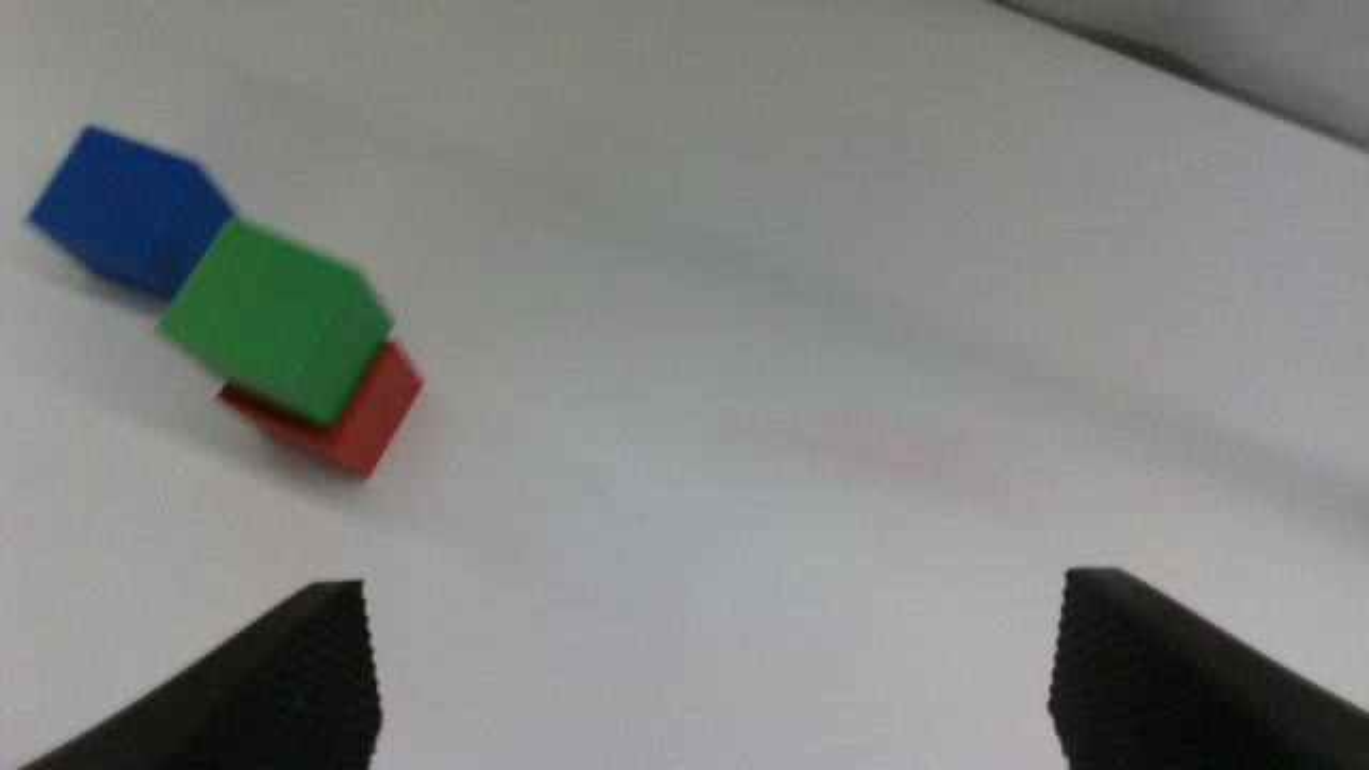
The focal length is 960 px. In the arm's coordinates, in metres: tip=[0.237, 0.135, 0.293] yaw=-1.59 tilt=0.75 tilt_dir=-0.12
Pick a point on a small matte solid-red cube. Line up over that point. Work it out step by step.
Small matte solid-red cube: pixel (349, 445)
Spot straight below the gripper: (633, 752)
Error right in the image ≈ -0.118 m
Error up in the image ≈ 0.113 m
Image right, in the arm's axes = (cos(yaw), sin(yaw)) = (cos(-1.59), sin(-1.59)) = (-0.019, -1.000)
Image up, in the arm's axes = (-sin(yaw), cos(yaw)) = (1.000, -0.019)
Move = error right × image right + error up × image up = -0.118 × (-0.019, -1.000) + 0.113 × (1.000, -0.019) = (0.115, 0.116) m
Goal = tip + move = (0.237, 0.135) + (0.115, 0.116) = (0.352, 0.251) m
Distance to move = √(0.115² + 0.116²) = 0.163 m
Lined up already (within 0.02 m)? 0.163 ≥ 0.02, so no
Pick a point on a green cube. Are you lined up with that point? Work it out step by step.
Green cube: pixel (279, 319)
Spot straight below the gripper: (633, 752)
Error right in the image ≈ -0.132 m
Error up in the image ≈ 0.136 m
Image right, in the arm's axes = (cos(yaw), sin(yaw)) = (cos(-1.59), sin(-1.59)) = (-0.019, -1.000)
Image up, in the arm's axes = (-sin(yaw), cos(yaw)) = (1.000, -0.019)
Move = error right × image right + error up × image up = -0.132 × (-0.019, -1.000) + 0.136 × (1.000, -0.019) = (0.139, 0.129) m
Goal = tip + move = (0.237, 0.135) + (0.139, 0.129) = (0.376, 0.264) m
Distance to move = √(0.139² + 0.129²) = 0.190 m
Lined up (within 0.02 m)? 0.190 ≥ 0.02, so no
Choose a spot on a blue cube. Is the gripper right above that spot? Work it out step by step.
Blue cube: pixel (131, 206)
Spot straight below the gripper: (633, 752)
Error right in the image ≈ -0.213 m
Error up in the image ≈ 0.206 m
Image right, in the arm's axes = (cos(yaw), sin(yaw)) = (cos(-1.59), sin(-1.59)) = (-0.019, -1.000)
Image up, in the arm's axes = (-sin(yaw), cos(yaw)) = (1.000, -0.019)
Move = error right × image right + error up × image up = -0.213 × (-0.019, -1.000) + 0.206 × (1.000, -0.019) = (0.210, 0.209) m
Goal = tip + move = (0.237, 0.135) + (0.210, 0.209) = (0.447, 0.344) m
Distance to move = √(0.210² + 0.209²) = 0.296 m
Lined up (within 0.02 m)? 0.296 ≥ 0.02, so no
